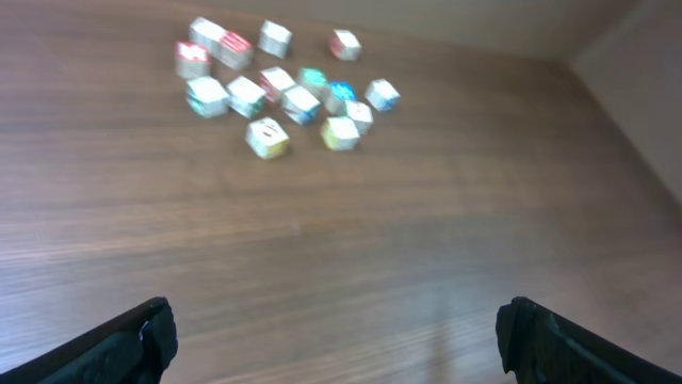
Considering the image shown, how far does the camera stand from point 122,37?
42.2 centimetres

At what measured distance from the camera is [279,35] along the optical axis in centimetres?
48.7

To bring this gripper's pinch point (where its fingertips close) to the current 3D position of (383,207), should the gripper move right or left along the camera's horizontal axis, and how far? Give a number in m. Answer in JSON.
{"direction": "right", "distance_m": 0.053}

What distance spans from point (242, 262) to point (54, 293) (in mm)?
147

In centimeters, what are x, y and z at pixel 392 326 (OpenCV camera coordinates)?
(5.3, 14.0, 35.9)

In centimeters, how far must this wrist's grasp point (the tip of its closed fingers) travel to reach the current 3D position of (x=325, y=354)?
25.5

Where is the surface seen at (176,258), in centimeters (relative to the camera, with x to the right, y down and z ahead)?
(-15.3, 6.1, 31.7)

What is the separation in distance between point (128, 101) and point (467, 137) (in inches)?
19.14

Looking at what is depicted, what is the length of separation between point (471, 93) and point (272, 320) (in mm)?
546

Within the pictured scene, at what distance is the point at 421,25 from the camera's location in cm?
66.7

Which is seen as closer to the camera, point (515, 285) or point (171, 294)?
point (171, 294)

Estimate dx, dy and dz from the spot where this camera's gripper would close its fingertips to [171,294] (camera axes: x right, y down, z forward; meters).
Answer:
(-0.148, 0.055, 0.205)

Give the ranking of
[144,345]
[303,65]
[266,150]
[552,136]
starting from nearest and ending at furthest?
[144,345], [266,150], [303,65], [552,136]

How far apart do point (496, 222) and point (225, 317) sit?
0.382m

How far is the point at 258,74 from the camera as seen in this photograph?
47.5 centimetres

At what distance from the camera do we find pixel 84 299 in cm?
27.7

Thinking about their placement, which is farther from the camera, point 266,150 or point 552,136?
point 552,136

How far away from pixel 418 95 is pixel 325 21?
20.6cm

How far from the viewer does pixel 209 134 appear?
1.304 feet

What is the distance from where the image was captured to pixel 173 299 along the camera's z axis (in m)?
0.300

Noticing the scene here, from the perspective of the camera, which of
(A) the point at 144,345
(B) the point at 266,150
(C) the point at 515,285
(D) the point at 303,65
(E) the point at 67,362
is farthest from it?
(D) the point at 303,65

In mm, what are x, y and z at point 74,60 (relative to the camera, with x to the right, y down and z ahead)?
(-300, -149, 383)

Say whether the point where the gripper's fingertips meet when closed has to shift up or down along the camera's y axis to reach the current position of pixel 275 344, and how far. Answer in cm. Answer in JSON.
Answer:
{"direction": "down", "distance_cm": 10.3}

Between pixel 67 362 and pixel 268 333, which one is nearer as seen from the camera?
pixel 67 362

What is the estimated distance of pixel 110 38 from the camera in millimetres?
416

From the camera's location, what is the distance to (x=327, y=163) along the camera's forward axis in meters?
0.438

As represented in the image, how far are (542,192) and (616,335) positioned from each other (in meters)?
0.226
